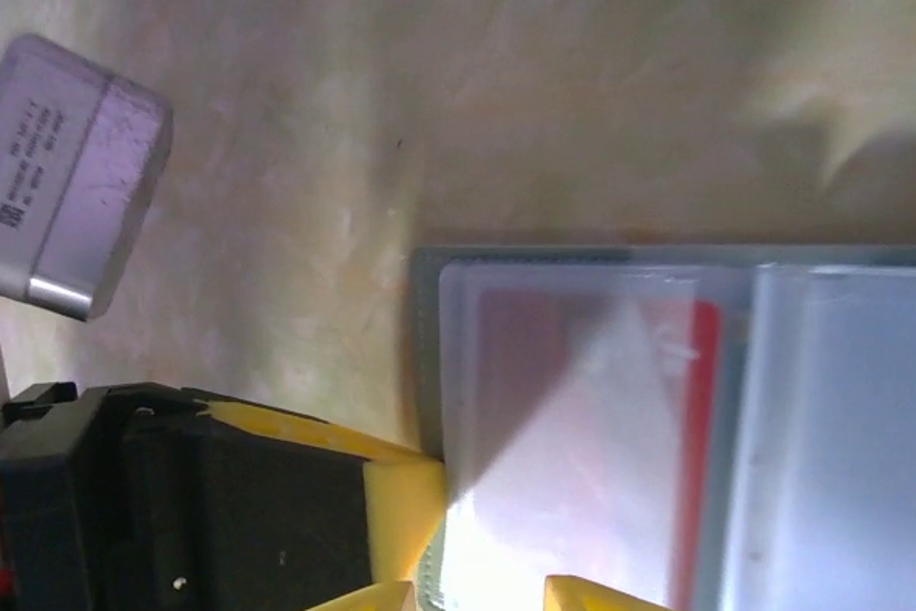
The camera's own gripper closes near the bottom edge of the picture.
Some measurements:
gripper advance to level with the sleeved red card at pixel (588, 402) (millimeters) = 48
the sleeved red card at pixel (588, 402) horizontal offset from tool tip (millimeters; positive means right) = 24
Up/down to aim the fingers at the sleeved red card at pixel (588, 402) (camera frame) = up
